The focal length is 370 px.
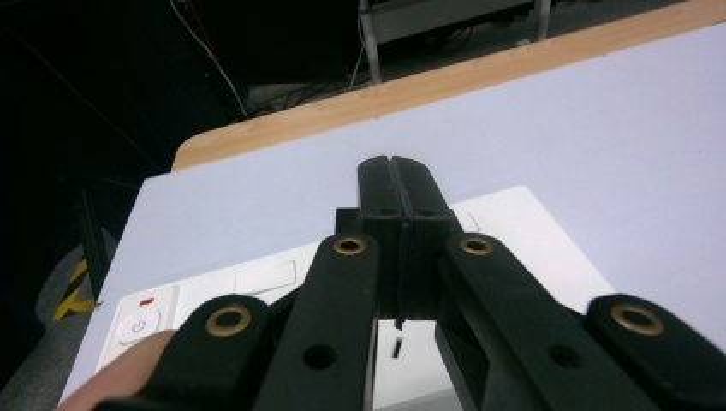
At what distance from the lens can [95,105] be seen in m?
1.03

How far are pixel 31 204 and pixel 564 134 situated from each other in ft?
4.66

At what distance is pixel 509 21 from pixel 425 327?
92.28 inches

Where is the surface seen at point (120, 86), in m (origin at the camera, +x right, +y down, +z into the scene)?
(-0.693, -0.342, 1.055)

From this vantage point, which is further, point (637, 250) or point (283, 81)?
point (283, 81)

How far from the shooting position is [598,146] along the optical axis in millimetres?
244

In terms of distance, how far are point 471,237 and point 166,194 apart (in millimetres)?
278

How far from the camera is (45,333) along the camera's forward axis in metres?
1.05

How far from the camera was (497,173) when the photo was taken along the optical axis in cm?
24.2

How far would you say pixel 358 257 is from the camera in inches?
2.89

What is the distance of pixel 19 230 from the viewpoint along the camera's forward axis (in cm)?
106.6

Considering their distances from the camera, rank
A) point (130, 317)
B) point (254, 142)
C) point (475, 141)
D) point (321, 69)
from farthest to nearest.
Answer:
point (321, 69)
point (254, 142)
point (475, 141)
point (130, 317)

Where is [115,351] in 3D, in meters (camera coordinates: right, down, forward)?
(-0.109, 0.064, 0.163)

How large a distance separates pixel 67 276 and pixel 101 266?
247 mm

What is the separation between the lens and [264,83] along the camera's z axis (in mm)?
1843

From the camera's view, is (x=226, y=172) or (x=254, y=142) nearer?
(x=226, y=172)

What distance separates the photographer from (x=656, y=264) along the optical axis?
6.90 inches
